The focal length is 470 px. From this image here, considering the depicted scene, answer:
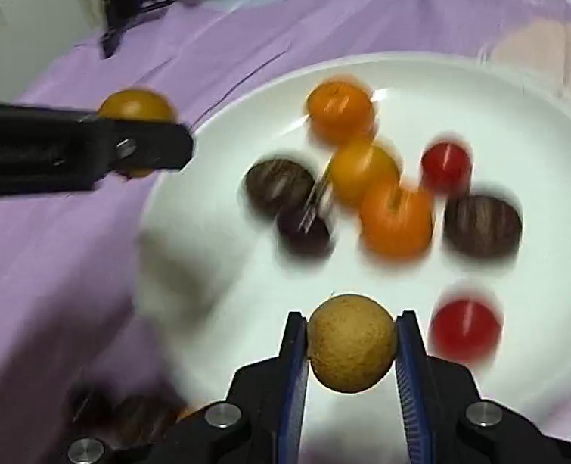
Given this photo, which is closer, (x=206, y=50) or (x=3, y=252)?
(x=3, y=252)

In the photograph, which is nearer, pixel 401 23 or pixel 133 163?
pixel 133 163

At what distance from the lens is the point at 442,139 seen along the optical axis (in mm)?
239

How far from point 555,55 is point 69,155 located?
0.372 m

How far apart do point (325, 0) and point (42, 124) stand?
1.520ft

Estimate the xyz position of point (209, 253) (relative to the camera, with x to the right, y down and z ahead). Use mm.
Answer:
(-42, 12, 258)

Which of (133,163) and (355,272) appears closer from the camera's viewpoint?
(133,163)

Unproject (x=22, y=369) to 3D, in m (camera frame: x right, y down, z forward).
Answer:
(-0.164, 0.084, 0.245)

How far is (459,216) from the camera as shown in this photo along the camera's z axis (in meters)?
0.213

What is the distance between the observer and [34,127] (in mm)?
93

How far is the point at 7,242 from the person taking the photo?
32.4 centimetres

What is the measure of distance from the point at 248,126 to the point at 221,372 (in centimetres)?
16.7

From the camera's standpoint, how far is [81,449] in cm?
6.9

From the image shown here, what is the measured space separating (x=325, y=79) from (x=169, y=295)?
18.0cm

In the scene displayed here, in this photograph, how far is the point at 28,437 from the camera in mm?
215

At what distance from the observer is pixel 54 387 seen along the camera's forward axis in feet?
0.762

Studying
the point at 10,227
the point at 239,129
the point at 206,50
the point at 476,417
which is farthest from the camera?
the point at 206,50

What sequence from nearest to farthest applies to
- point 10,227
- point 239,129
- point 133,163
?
point 133,163 < point 239,129 < point 10,227

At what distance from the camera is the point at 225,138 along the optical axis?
0.972 ft

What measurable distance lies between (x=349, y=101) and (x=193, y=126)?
137 millimetres

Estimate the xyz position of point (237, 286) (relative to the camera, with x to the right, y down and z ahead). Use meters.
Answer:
(-0.026, 0.029, 0.243)

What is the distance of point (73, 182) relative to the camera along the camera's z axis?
10.6 cm

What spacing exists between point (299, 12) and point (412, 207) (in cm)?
34.9
